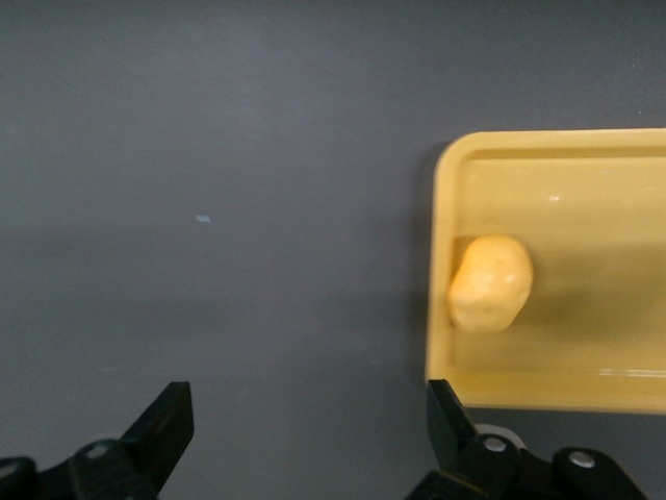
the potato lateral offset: 5.5 inches to the right.
